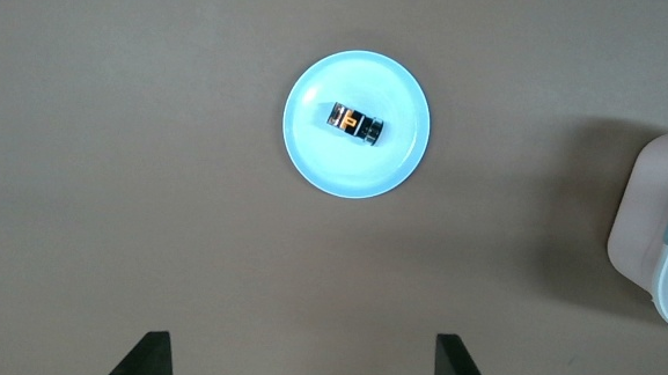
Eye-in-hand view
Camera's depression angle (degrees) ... 81
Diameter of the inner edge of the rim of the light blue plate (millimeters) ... 172
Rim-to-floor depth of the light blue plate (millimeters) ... 13
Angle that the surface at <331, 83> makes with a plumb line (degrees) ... 84
